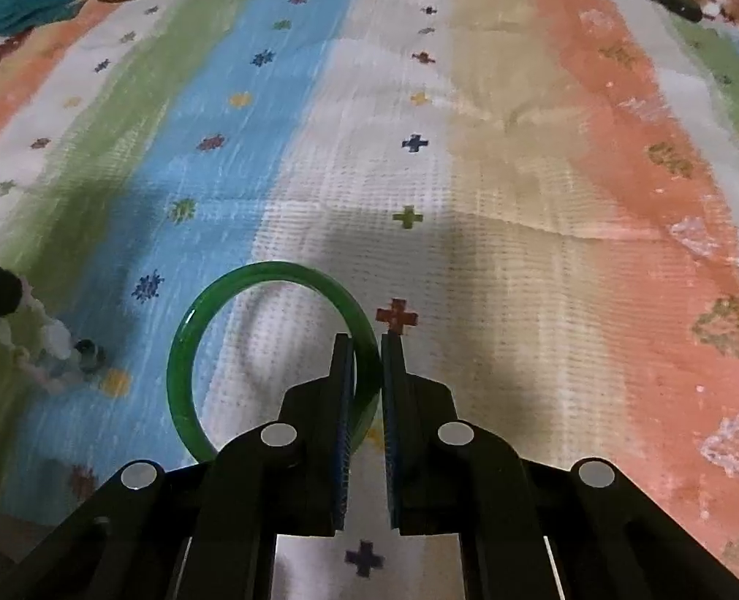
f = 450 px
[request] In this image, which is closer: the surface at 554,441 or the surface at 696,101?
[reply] surface at 554,441
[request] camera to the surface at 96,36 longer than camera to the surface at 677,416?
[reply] yes
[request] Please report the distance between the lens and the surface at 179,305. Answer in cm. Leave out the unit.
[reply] 22.9
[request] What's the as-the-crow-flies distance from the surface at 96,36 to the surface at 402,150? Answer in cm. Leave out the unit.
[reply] 43.4
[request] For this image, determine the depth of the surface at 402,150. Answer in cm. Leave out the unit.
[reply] 27.2
